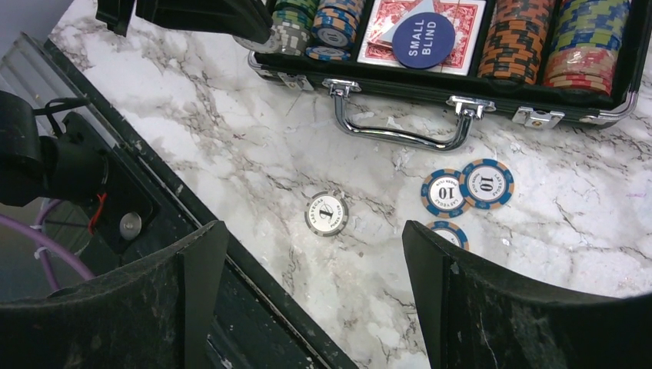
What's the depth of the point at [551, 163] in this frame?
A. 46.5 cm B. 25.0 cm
B. 25.0 cm
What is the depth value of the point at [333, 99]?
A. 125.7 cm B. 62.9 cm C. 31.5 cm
C. 31.5 cm
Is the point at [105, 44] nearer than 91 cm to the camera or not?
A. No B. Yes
B. Yes
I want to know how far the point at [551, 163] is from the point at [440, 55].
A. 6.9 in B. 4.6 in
B. 4.6 in
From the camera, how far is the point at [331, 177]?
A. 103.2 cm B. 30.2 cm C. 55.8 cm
B. 30.2 cm
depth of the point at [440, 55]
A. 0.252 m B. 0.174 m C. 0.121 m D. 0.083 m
A. 0.252 m
